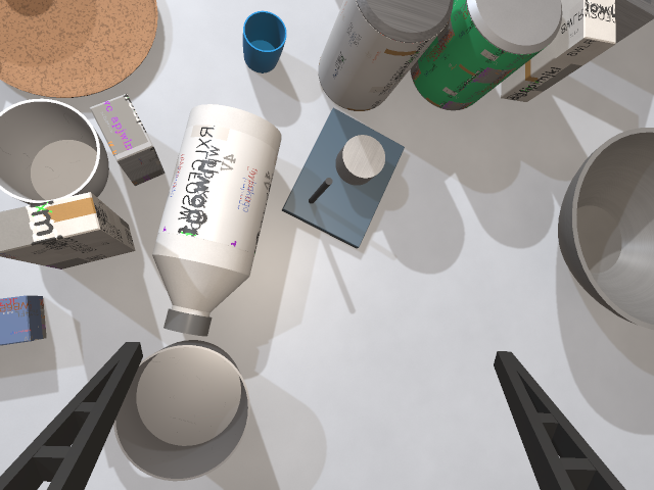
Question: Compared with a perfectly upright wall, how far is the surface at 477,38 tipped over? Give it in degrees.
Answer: 1

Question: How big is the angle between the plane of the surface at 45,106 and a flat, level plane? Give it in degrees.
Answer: 88

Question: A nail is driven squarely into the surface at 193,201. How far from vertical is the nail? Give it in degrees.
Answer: 23

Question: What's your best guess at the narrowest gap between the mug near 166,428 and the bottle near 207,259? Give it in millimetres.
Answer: 5

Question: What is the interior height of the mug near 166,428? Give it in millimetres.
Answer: 63

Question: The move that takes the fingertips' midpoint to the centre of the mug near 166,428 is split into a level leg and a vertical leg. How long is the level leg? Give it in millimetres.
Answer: 71

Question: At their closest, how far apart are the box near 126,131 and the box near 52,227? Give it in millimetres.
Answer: 30

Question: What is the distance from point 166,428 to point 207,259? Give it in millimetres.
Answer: 136

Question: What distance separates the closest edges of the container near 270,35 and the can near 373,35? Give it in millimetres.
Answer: 32

